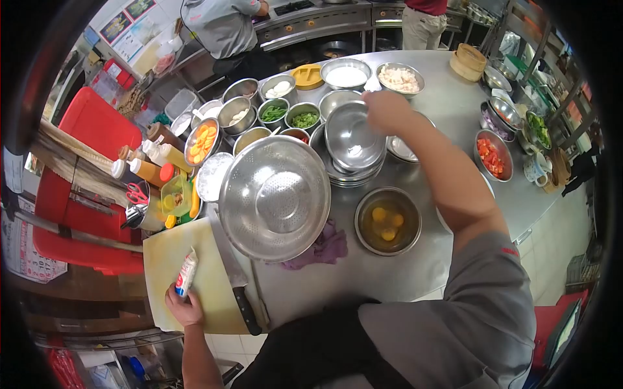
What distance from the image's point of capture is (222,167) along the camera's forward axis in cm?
55.1

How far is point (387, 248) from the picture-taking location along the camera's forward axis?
1.363 feet

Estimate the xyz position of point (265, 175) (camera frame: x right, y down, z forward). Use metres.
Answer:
(-0.098, -0.059, 0.487)

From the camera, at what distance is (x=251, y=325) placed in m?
0.398

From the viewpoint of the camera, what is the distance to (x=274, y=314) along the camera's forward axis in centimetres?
45.5

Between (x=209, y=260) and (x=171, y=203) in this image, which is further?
(x=171, y=203)

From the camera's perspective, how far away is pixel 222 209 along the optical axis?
0.438 metres

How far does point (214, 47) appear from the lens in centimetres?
73.9

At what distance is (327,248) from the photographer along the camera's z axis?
451 millimetres

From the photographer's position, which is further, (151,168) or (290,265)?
(151,168)

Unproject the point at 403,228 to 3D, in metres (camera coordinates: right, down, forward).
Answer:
(0.233, 0.068, 0.426)

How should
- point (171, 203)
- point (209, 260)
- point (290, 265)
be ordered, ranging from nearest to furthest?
point (290, 265) → point (209, 260) → point (171, 203)

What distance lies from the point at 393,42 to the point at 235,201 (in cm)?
226.1

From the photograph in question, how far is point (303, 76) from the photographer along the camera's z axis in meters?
0.653

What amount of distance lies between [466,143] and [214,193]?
2.755 ft

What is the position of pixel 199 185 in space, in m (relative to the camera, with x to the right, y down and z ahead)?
(-0.292, -0.040, 0.499)

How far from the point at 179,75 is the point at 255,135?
54.14 inches

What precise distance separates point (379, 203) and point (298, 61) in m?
1.731

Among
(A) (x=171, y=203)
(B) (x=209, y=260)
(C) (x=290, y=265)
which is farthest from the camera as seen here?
(A) (x=171, y=203)

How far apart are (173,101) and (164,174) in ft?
4.363

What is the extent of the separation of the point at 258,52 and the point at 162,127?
28.68 inches

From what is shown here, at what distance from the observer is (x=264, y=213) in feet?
1.583
